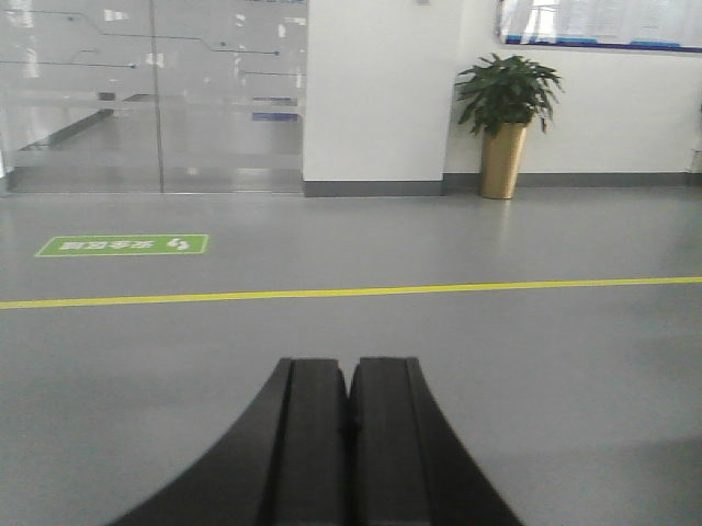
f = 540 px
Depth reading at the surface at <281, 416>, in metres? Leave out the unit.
0.12
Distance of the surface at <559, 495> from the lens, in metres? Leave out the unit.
1.28
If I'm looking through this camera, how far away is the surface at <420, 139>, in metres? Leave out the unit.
3.54
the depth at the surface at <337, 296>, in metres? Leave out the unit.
2.20
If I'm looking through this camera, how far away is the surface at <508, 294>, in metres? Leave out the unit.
2.28
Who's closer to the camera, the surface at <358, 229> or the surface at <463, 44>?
surface at <358, 229>
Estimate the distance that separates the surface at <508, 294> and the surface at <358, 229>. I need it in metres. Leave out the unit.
0.95
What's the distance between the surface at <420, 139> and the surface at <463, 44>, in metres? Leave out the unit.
0.67
